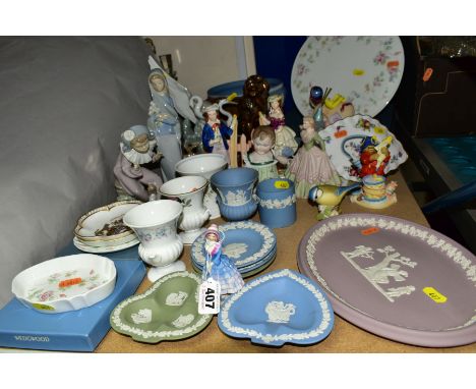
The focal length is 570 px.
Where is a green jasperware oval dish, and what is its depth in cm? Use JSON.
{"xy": [162, 311], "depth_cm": 69.8}
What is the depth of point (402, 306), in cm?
67.0
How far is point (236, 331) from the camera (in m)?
0.641
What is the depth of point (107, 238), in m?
0.788
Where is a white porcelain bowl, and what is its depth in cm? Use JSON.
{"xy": [65, 283], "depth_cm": 73.4}
